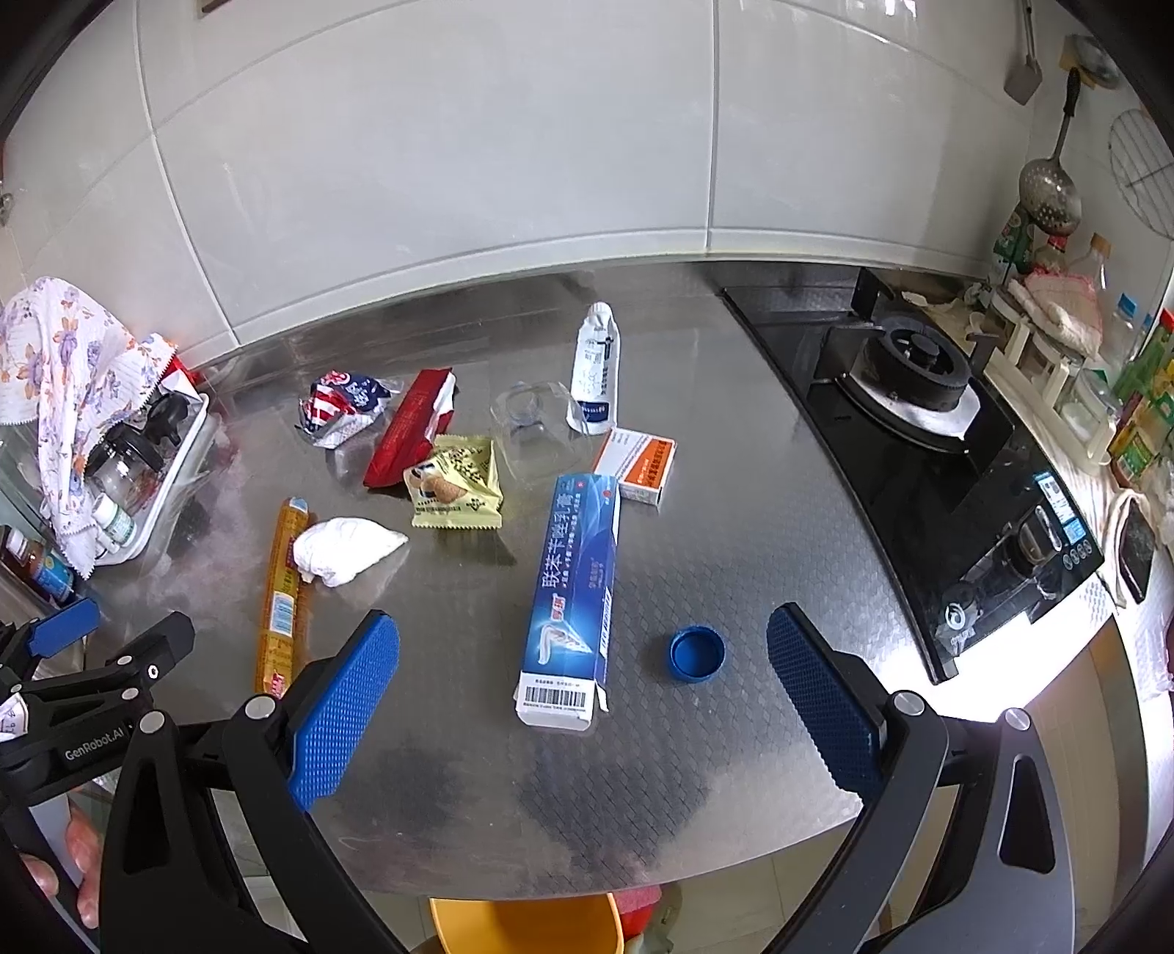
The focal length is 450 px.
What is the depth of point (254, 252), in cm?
35.2
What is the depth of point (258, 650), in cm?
22.7
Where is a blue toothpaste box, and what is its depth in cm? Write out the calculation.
Pixel: (573, 599)
Endpoints: (533, 600), (612, 604)
Size in pixels = sqrt((612 - 533)^2 + (604 - 600)^2) = 79 px
Real size: about 4.4 cm
Distance from the camera = focal length * real size / size in pixels = 450 * 4.4 / 79 = 25.1 cm
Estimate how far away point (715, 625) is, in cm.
25.3
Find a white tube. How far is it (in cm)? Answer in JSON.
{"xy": [596, 370], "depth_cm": 39.8}
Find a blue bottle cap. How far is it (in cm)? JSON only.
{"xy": [698, 652], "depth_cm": 24.0}
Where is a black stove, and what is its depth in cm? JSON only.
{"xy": [916, 382], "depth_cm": 32.3}
